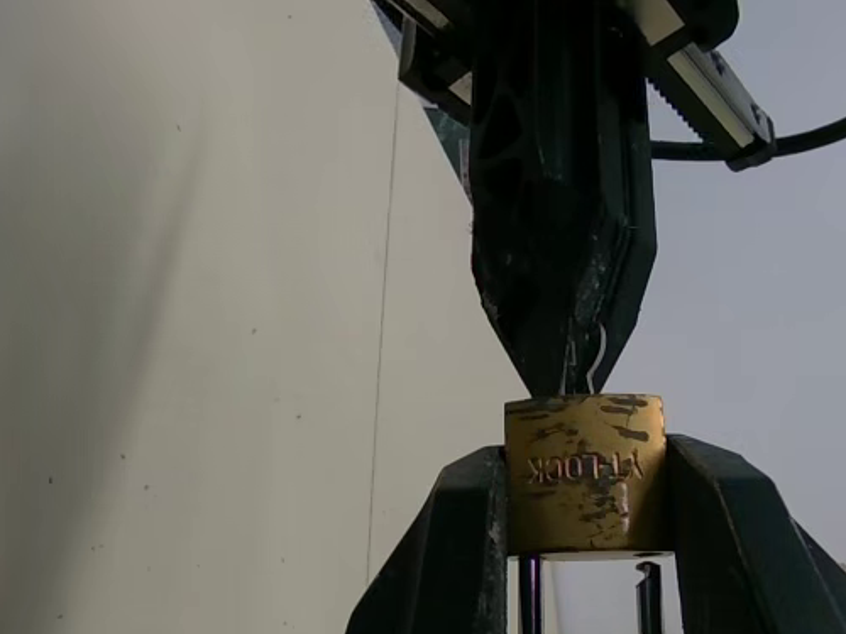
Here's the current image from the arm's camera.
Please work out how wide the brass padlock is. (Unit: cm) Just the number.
2
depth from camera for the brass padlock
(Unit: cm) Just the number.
9
